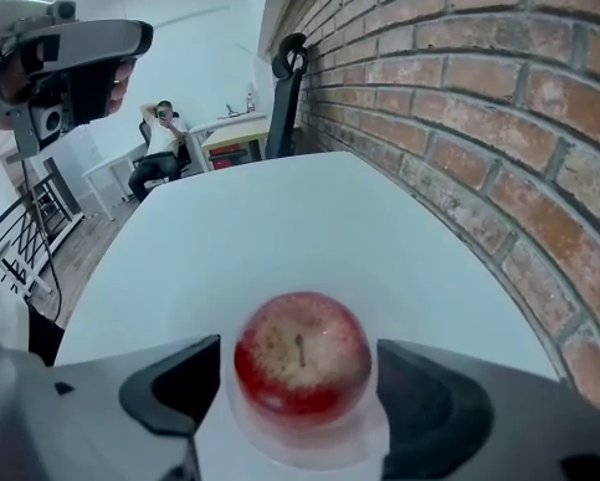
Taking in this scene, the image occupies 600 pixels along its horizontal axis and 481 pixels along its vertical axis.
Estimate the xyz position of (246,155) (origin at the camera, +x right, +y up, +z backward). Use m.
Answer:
(-0.340, 0.544, -1.129)

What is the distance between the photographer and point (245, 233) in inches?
10.81

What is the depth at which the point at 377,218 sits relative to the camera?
284 millimetres

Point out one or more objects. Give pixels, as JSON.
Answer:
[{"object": "small pale plate", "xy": [309, 446]}, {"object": "brick wall", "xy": [555, 121]}]

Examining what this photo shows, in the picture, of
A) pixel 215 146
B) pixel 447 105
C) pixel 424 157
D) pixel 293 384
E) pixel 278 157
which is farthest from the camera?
pixel 215 146

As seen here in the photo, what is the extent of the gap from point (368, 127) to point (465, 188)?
299 millimetres

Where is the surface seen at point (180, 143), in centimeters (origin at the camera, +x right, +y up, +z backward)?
(-130.9, 108.5, -175.2)

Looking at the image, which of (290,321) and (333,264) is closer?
(290,321)

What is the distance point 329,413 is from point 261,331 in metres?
0.05

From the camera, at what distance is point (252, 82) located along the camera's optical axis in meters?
1.80

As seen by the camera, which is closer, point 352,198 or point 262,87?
point 352,198

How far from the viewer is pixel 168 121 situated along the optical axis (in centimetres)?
156.8

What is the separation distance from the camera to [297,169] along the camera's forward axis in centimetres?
44.8

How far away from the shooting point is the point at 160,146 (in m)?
1.59

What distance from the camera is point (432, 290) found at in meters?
0.18

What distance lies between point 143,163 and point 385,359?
7.343 ft

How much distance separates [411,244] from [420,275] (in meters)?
0.05

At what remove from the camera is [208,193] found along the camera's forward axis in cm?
39.2
